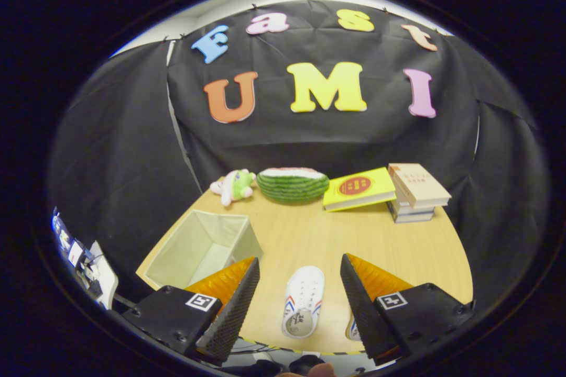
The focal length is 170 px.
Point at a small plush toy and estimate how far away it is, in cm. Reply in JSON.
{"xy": [233, 186], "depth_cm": 71.3}
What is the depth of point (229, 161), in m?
0.973
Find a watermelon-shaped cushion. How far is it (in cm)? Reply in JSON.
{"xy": [293, 184], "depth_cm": 63.6}
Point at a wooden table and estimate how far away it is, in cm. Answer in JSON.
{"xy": [407, 252], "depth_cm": 42.3}
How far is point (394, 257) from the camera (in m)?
0.417
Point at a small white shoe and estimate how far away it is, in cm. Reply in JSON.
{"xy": [303, 301], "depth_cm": 30.4}
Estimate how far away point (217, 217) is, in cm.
42.0
